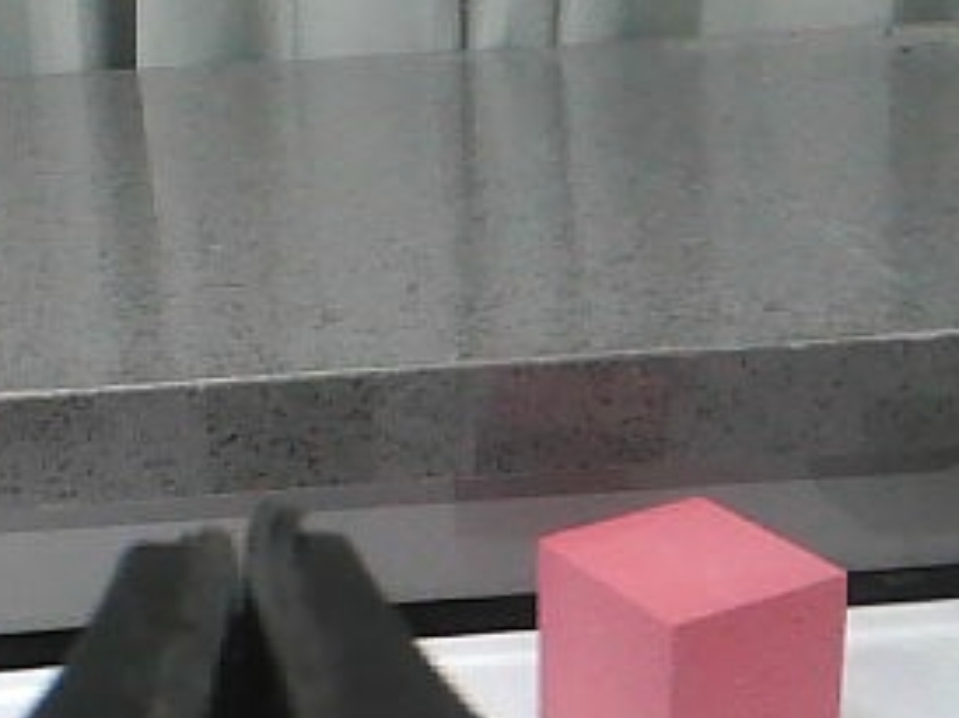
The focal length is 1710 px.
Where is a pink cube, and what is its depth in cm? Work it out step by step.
Location: (694, 628)
Edge pixels: (540, 658), (841, 658)
Span in the image = 841 - 540 = 301 px
Real span ≈ 8.4 cm
Depth = focal length × real span / span in the image = 1710 × 8.4 / 301 = 47.7 cm
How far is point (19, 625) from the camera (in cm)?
57.0
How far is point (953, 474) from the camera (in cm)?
56.4
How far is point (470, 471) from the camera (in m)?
0.56
